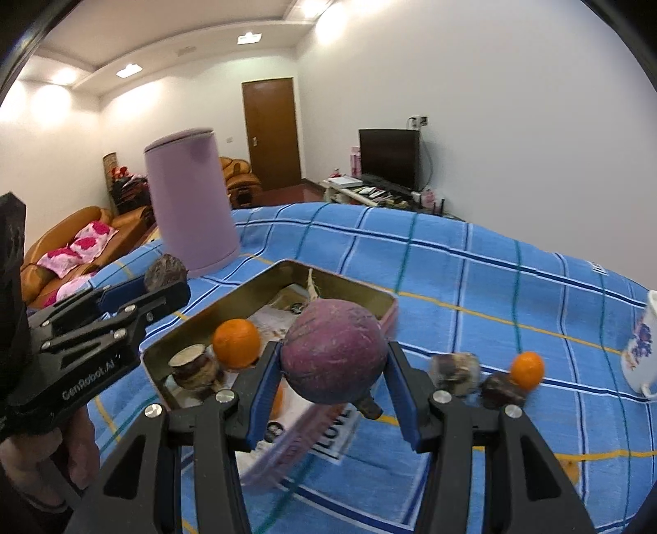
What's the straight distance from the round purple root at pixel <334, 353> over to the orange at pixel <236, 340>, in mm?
143 millimetres

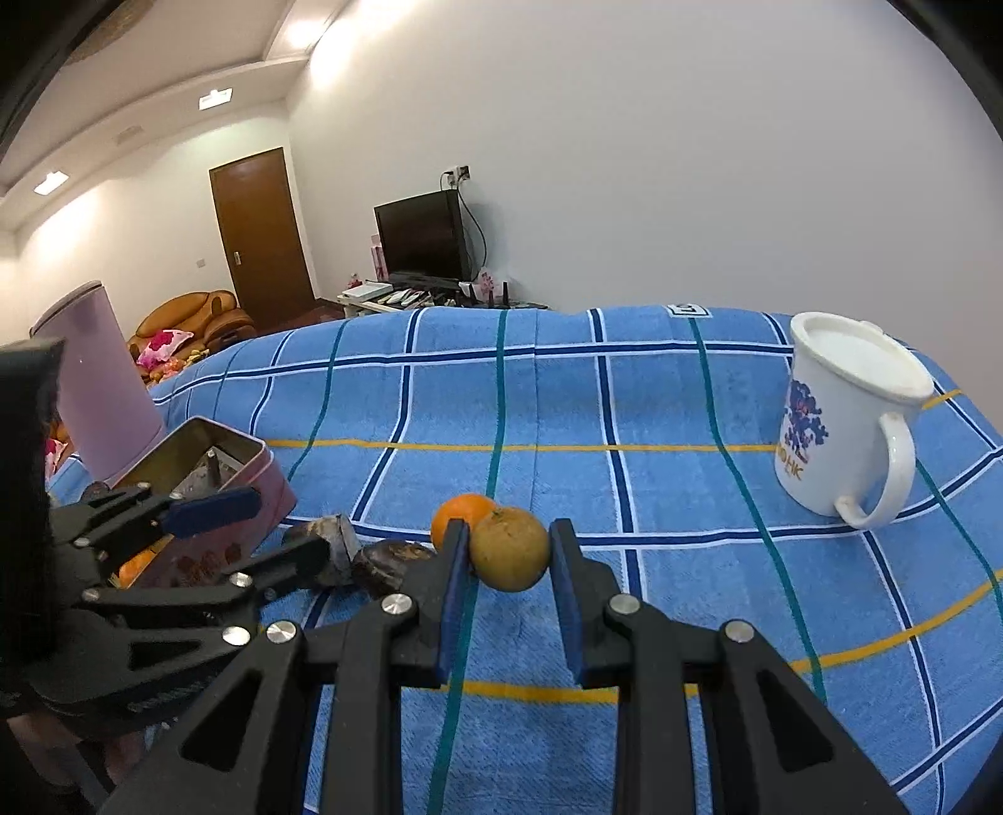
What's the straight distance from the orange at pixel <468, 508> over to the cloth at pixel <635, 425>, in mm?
144 millimetres

